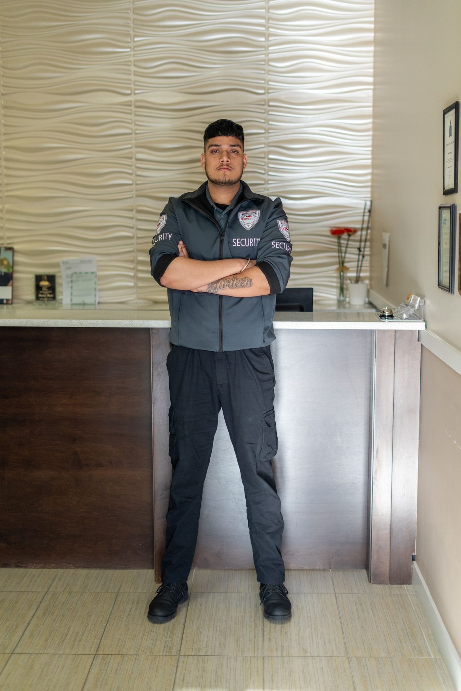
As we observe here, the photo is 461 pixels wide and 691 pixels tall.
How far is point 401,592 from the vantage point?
263cm

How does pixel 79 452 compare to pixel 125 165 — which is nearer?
pixel 79 452

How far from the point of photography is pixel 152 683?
2.11 m

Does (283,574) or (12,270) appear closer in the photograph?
(283,574)

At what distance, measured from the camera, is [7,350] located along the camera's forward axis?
2.72 m

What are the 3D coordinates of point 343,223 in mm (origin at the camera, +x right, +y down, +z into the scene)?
(694, -754, 4078)

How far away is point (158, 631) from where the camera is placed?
2.39m

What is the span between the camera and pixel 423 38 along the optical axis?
2.54 m

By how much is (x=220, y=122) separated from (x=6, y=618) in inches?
79.7

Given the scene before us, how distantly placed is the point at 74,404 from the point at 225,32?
2.45 metres

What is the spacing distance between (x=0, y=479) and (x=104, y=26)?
8.81 ft

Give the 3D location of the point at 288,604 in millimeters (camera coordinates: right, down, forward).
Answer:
(216, 965, 2461)

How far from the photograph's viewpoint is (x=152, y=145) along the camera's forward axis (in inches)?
158

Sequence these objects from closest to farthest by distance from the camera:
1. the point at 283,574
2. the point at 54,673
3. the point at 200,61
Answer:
the point at 54,673 → the point at 283,574 → the point at 200,61

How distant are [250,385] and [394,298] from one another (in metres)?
1.14

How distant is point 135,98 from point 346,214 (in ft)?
4.77

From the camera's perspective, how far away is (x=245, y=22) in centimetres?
386

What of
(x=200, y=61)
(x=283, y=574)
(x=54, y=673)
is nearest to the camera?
(x=54, y=673)

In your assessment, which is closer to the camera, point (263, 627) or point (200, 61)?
point (263, 627)

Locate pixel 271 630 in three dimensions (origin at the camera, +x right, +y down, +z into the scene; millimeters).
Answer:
(149, 1030, 2391)

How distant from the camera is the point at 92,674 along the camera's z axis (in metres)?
2.16

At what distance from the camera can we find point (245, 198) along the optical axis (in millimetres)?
2500

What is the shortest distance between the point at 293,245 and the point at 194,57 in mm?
1256
